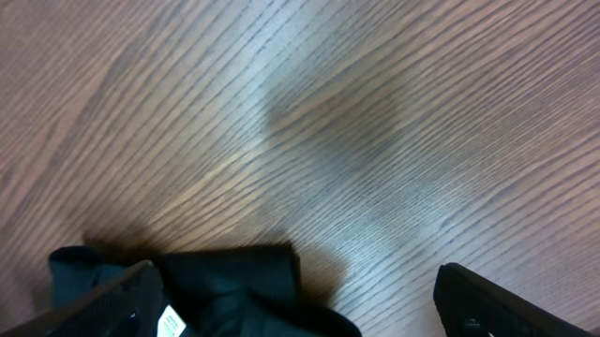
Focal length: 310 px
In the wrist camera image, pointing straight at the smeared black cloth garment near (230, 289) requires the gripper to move down.
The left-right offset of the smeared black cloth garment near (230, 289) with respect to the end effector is 66 millimeters to the left.
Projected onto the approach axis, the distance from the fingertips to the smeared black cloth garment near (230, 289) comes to 148 millimeters.
